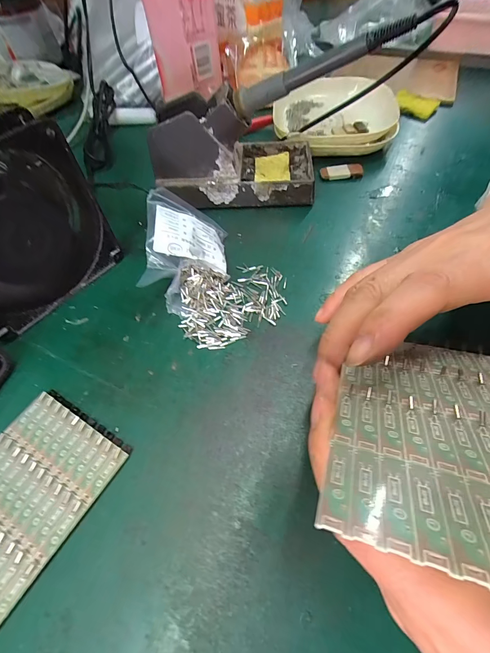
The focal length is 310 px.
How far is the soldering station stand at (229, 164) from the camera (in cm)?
31.0
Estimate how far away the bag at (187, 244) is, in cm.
25.5
